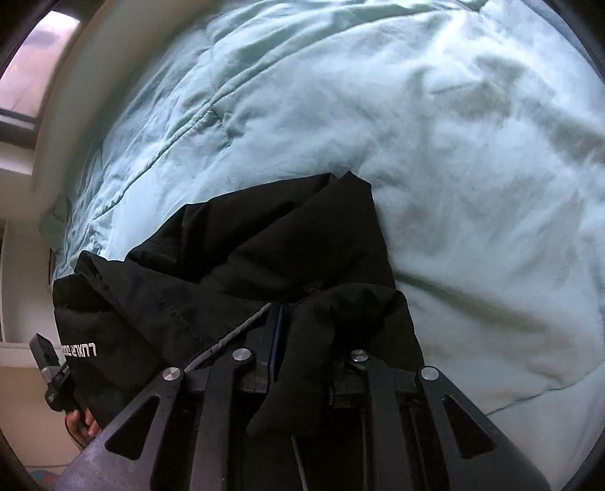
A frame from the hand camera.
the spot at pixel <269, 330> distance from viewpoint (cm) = 9.4
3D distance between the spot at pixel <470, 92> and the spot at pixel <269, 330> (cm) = 19.0
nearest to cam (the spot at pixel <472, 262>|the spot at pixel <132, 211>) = spot at pixel <472, 262>
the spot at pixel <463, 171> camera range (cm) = 10.6
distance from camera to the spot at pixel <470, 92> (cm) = 9.7
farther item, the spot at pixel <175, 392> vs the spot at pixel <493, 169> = spot at pixel <493, 169>
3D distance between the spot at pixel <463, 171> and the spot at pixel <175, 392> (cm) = 17.0
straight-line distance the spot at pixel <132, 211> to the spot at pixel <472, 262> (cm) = 37.8
